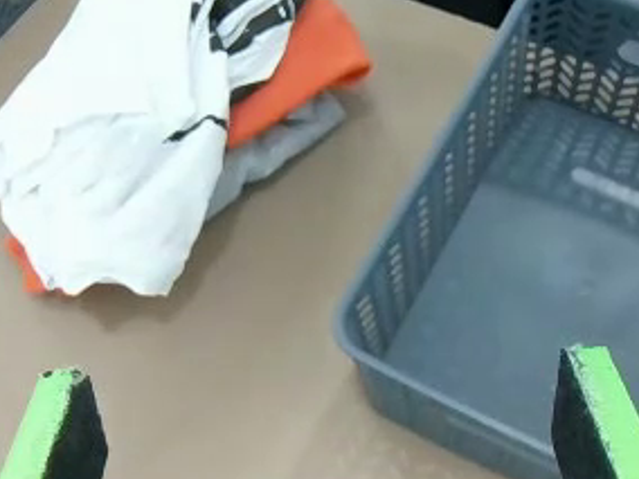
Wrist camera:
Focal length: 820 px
Q1. Is point 365,37 more than 1.2 meters from where the picture was taken?
A1. Nope

Q2. is point 316,255 further away than 0.4 meters from cam
A2. Yep

Q3. Tell me: point 93,232 or point 496,430, which is nearer the camera?
A3. Point 496,430

Q4. Give the depth of point 25,367 relative to the camera. Round it.
A4. 0.56 meters

Q5. How far back from the lens is point 595,320? Round it.
A5. 0.53 meters

Q6. How far away from the viewer does point 538,309 sit? Round it.
A6. 0.54 meters

Q7. how far is point 538,309 from point 93,232 in real life
Round it.
A7. 0.30 meters

